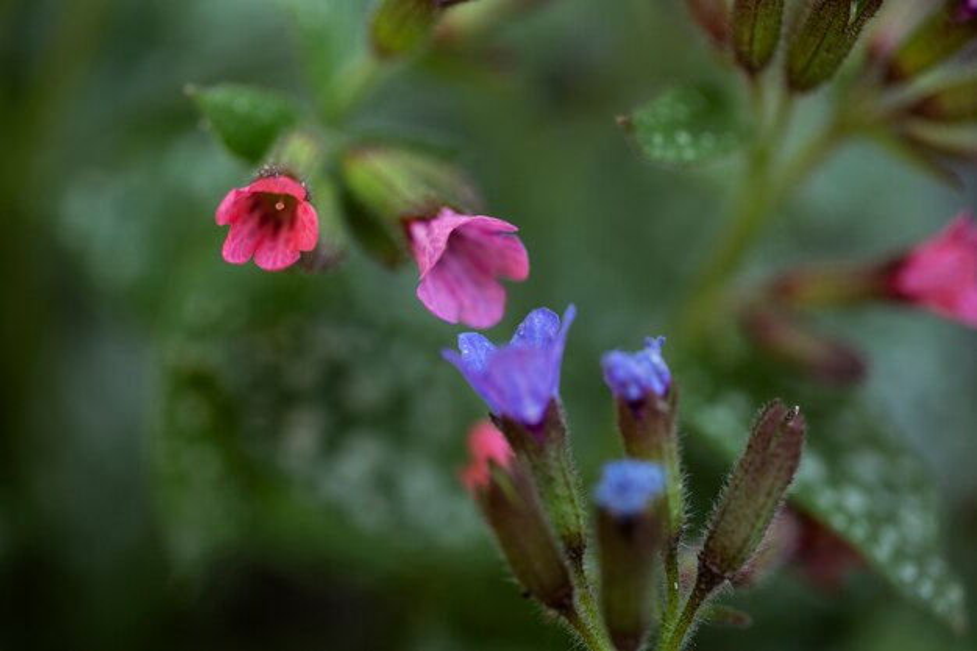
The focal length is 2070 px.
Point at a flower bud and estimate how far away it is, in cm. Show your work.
Position in the image: (648, 414)
Edge pixels: (631, 353), (678, 533)
Size in the image = sqrt((678 - 631)^2 + (533 - 353)^2) = 186 px
True size ≈ 1.4 cm
Distance = focal length * true size / size in the image = 2070 * 1.4 / 186 = 15.6 cm
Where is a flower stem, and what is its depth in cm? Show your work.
Position in the image: (753, 214)
Edge pixels: (684, 333), (834, 120)
Size in the image = sqrt((834 - 684)^2 + (333 - 120)^2) = 261 px
True size ≈ 2.4 cm
Distance = focal length * true size / size in the image = 2070 * 2.4 / 261 = 19.0 cm
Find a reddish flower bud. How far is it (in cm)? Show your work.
Position in the image: (517, 519)
Edge pixels: (475, 426), (562, 612)
Size in the image = sqrt((562 - 475)^2 + (612 - 426)^2) = 205 px
True size ≈ 1.5 cm
Distance = focal length * true size / size in the image = 2070 * 1.5 / 205 = 15.1 cm
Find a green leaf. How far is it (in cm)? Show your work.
Position in the image: (859, 494)
Edge pixels: (696, 387), (965, 615)
Size in the image = sqrt((965 - 696)^2 + (615 - 387)^2) = 353 px
True size ≈ 3.2 cm
Distance = focal length * true size / size in the image = 2070 * 3.2 / 353 = 18.8 cm
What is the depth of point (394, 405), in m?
0.210
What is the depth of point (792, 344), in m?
0.194
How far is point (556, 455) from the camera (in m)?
0.152
